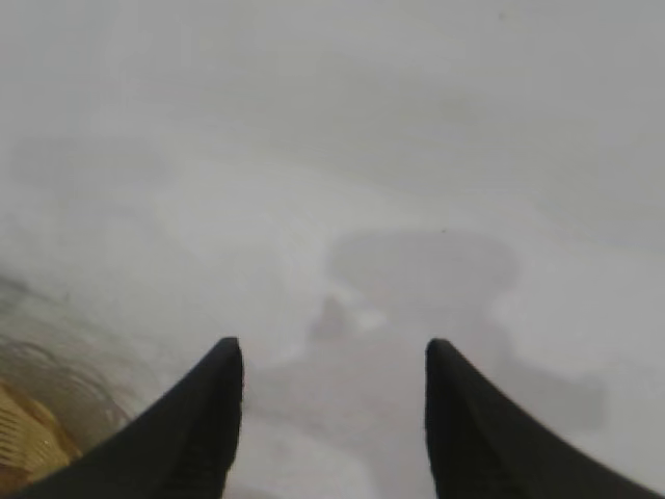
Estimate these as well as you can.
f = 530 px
What's the range from the camera to the spot at (10, 267)?

31 cm from the camera.

So how far away from us is the spot at (287, 35) in this picture?

I'd say 31 cm.

How much distance separates the camera from the spot at (97, 190)?

Looks like 31 cm.

I want to know how far the spot at (242, 162) is from the camera.

Estimated at 30 cm.

Camera-to-spot at (267, 311) range?

29 cm or so.

